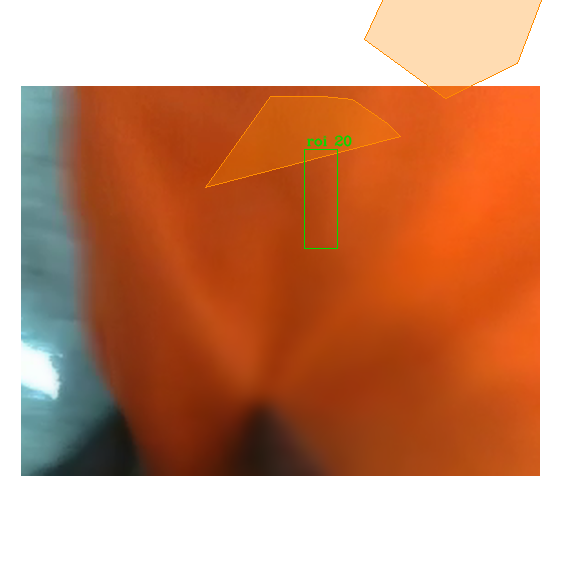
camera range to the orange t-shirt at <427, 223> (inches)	5.4
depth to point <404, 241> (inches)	5.4
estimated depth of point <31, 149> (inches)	5.2
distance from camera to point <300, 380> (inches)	5.7
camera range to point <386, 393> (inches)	5.8
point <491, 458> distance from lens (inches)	6.1
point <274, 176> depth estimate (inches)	5.3
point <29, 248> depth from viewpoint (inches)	5.4
